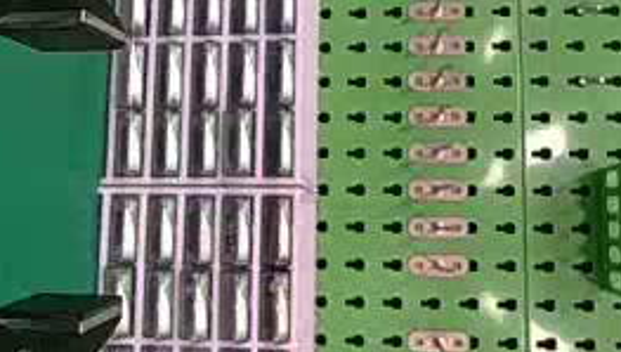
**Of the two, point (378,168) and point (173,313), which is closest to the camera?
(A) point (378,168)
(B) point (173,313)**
(B) point (173,313)

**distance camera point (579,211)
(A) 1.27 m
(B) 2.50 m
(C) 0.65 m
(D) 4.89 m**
(C) 0.65 m

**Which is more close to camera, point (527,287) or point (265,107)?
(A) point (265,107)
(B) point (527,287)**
(A) point (265,107)

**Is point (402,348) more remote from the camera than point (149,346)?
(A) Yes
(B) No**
(A) Yes

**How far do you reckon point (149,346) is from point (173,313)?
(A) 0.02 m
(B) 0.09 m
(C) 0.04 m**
(C) 0.04 m

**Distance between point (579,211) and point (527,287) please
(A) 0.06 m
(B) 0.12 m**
(B) 0.12 m

